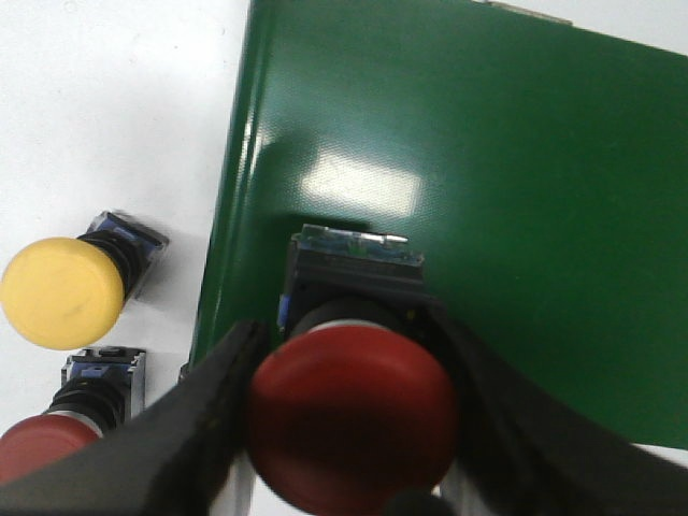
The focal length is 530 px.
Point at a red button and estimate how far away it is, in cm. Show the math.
Position in the image: (350, 413)
Opposite edges: (247, 420), (457, 420)
Span in pixels = 457 - 247 = 210 px
Actual span ~ 3.7 cm
Depth = focal length * actual span / span in pixels = 530 * 3.7 / 210 = 9.3 cm
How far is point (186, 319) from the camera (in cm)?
25.4
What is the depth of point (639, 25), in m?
0.260
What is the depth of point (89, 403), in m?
0.205
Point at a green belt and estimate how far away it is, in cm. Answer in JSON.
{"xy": [516, 195], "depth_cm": 19.5}
